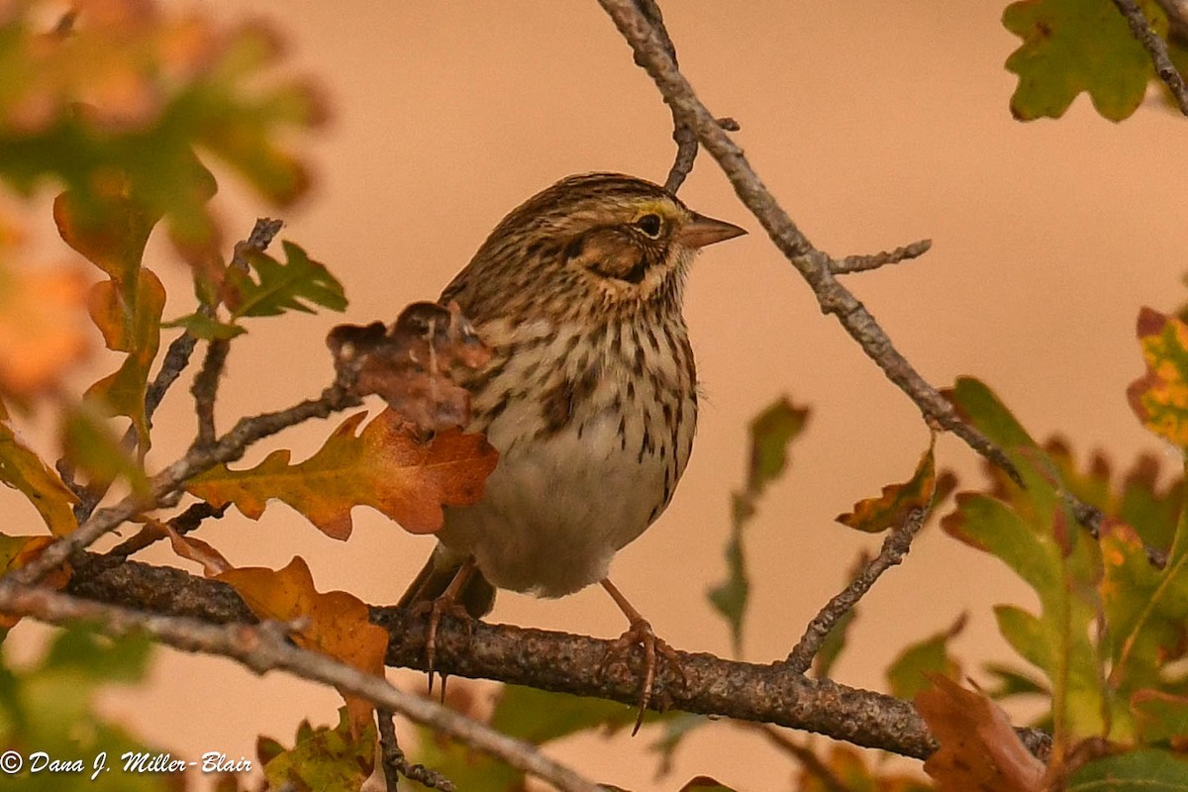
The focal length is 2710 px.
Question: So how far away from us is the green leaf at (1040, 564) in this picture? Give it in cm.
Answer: 47.4

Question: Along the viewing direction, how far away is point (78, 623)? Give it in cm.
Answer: 41.2

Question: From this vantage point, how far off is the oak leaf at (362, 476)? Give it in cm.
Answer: 51.7

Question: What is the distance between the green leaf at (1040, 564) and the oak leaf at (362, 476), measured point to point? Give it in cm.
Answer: 13.0

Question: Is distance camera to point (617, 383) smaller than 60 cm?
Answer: no

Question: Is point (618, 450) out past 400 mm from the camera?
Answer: yes

